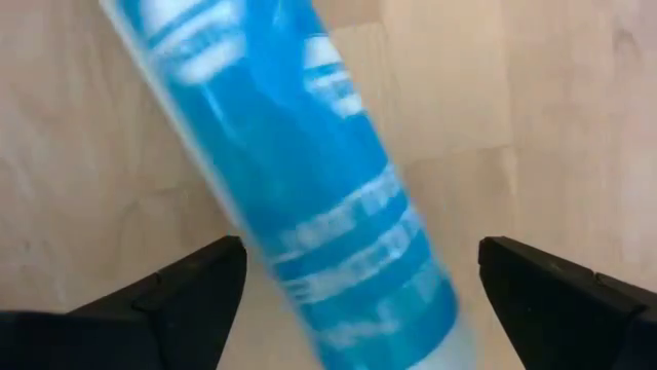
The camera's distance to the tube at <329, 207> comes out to 8.2 cm.
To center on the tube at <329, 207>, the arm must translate left.
